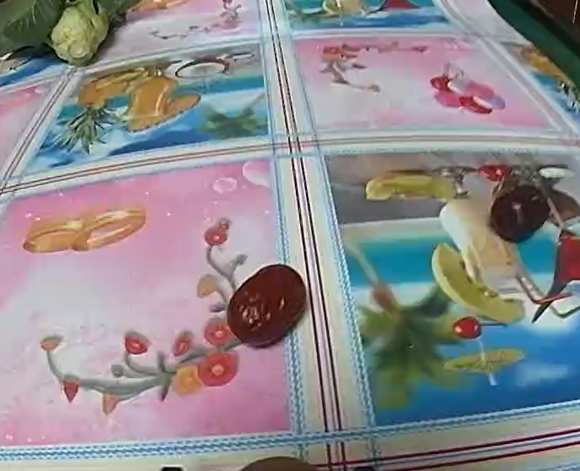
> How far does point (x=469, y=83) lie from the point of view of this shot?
It's 279 millimeters away.
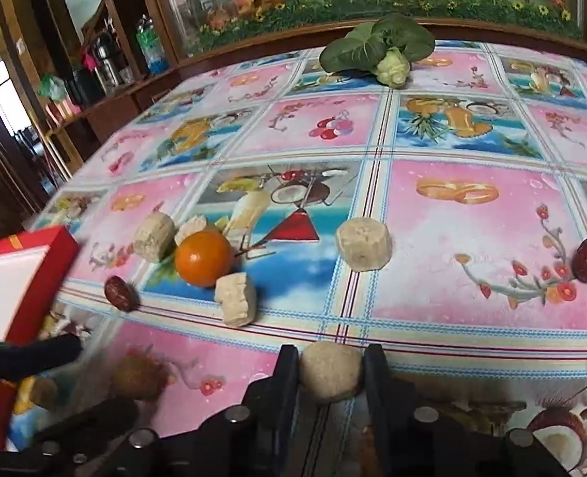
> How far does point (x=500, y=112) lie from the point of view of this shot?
It's 245 millimeters away.
